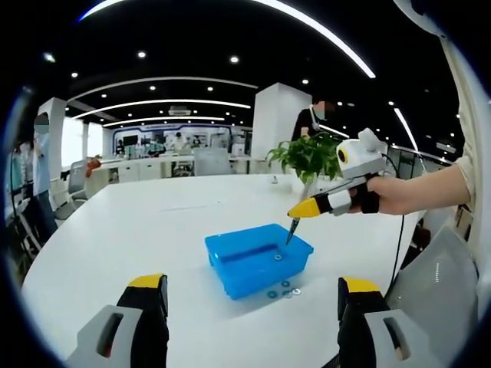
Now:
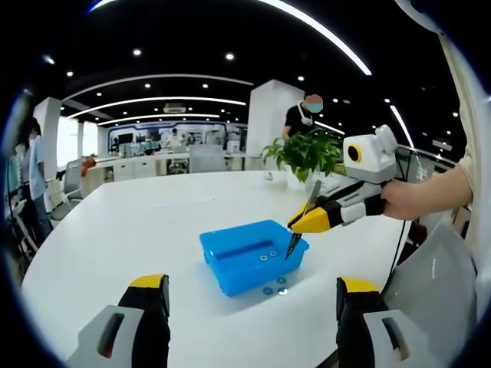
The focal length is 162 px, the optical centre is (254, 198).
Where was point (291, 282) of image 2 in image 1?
[296, 286]
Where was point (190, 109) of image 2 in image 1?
[195, 111]
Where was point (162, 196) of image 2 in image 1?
[167, 199]
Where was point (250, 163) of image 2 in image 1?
[255, 166]
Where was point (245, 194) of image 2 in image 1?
[250, 197]
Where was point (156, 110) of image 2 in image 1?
[161, 112]
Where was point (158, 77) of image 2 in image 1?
[162, 80]
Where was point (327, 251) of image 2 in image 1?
[331, 255]
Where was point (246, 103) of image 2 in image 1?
[251, 107]
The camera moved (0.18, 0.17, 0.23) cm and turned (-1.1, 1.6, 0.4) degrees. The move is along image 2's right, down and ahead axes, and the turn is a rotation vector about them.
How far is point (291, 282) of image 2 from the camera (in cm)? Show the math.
In image 1: (296, 286)
Lens distortion: too large to triangulate
Depth by eye ≈ 25.0 cm
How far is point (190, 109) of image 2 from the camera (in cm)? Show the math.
In image 1: (195, 111)
Lens distortion: too large to triangulate
Depth by eye ≈ 448.3 cm
